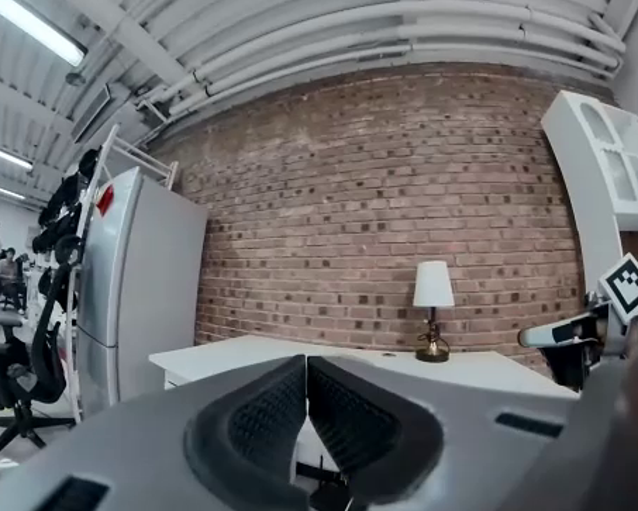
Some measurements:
**Find the distance between pixel (406, 149) and pixel (210, 399). Give it in centimetres. Answer in JSON.**
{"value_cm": 126.9}

**Find the distance between pixel (333, 437) and pixel (292, 96). Give it in centimetres. Answer in JSON.**
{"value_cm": 180.2}

**Find the distance between pixel (180, 183) and pixel (282, 82). Give it in centimetres. Answer in JSON.**
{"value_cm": 116.9}

**Quick one: depth of pixel (292, 96)? Give it in centimetres. Answer in JSON.**
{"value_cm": 134.9}

